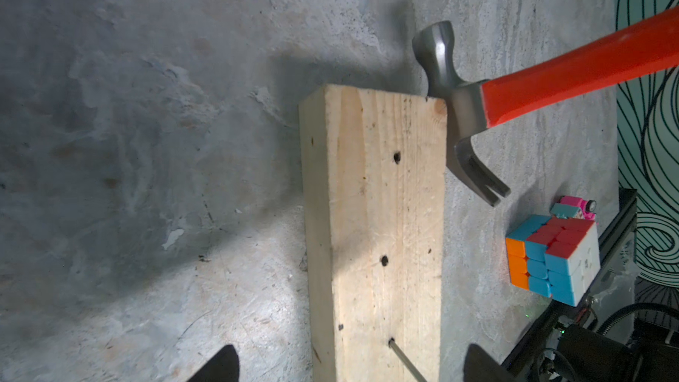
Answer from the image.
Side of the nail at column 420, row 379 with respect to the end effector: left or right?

right

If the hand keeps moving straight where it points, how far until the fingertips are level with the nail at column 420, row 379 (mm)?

20

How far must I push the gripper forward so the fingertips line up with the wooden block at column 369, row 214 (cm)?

5

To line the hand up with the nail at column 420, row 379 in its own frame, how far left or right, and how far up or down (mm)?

37 right and 47 down

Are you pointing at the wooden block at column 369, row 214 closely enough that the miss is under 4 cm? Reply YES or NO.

YES

